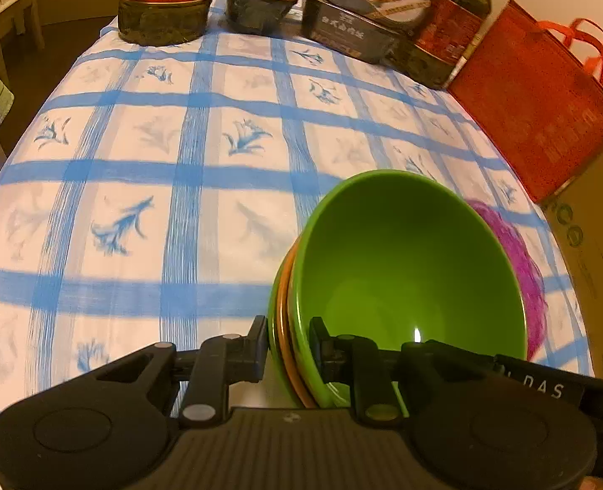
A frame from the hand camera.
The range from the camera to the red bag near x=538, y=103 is 41.5 centimeters.
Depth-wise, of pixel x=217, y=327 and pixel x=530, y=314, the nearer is pixel x=217, y=327.
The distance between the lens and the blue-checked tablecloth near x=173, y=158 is 27.4 centimeters.
